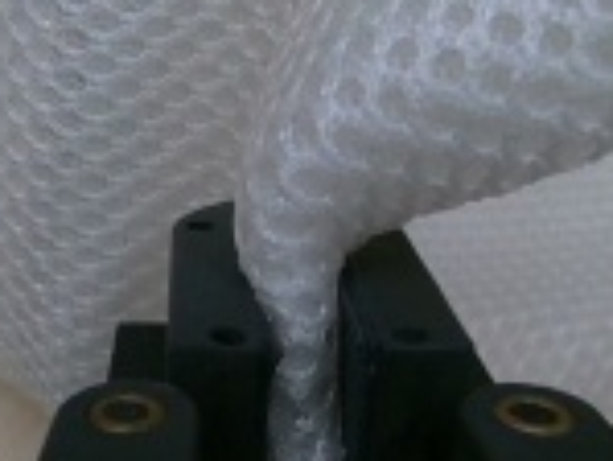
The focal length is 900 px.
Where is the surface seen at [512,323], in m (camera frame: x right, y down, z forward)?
(0.036, 0.017, 0.162)

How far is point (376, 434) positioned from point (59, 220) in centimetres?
6.5

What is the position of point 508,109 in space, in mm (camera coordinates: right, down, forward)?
(17, -11, 82)

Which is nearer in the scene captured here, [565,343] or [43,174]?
[43,174]

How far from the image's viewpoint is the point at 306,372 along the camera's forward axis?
0.090 m

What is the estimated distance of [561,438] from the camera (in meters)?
0.072

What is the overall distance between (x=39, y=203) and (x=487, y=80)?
0.235 feet

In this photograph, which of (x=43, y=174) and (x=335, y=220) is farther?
(x=43, y=174)

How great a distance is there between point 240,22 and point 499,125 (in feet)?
0.127

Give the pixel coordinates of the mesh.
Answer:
(302,384)

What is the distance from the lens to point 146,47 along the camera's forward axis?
11.2 cm

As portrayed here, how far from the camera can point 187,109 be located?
0.115m

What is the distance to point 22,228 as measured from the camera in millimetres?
131

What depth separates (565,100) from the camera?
8.0 cm

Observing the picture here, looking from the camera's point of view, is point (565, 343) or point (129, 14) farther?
point (565, 343)

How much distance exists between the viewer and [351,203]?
0.294 feet

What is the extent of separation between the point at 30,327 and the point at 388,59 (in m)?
0.083

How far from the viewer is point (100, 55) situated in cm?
11.4
